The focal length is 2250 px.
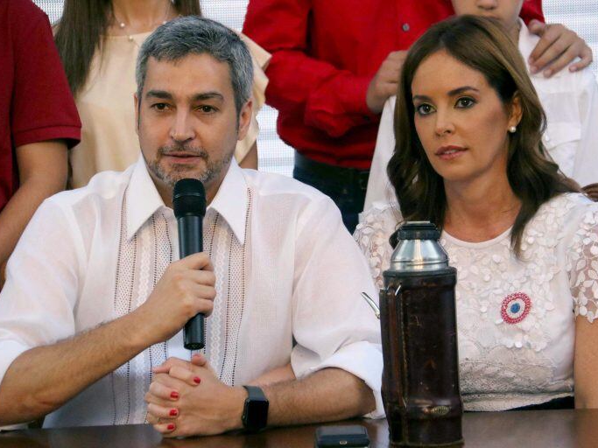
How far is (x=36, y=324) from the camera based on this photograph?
4.84 metres

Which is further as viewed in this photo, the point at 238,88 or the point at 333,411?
the point at 238,88

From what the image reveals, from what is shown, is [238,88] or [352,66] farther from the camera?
[352,66]

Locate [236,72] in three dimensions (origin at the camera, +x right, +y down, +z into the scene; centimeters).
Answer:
(-15, -37, 553)

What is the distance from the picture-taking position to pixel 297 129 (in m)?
7.22

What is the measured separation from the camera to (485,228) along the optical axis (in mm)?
6005

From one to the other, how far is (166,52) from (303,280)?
639 mm

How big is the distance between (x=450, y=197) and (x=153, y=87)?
3.67ft

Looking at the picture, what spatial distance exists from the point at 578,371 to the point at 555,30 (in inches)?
65.0

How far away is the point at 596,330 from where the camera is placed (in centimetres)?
552

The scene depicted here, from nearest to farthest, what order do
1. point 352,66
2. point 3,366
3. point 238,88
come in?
point 3,366 < point 238,88 < point 352,66

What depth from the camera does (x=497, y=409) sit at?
18.4 feet

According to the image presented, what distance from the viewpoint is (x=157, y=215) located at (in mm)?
5369

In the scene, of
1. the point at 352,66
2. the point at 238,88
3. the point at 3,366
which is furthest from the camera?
the point at 352,66

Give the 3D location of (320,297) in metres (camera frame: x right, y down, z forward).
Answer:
(0.05, 0.17, 5.20)

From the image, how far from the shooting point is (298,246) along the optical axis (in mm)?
5359

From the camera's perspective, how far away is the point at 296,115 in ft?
23.7

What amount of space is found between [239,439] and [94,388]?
0.95 meters

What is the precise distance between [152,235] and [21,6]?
1.18 meters

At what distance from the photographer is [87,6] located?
6.63m

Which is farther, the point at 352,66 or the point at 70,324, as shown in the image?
the point at 352,66

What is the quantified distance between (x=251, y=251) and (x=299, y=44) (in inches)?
74.3

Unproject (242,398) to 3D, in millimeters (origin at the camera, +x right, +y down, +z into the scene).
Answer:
(-111, 341, 4395)
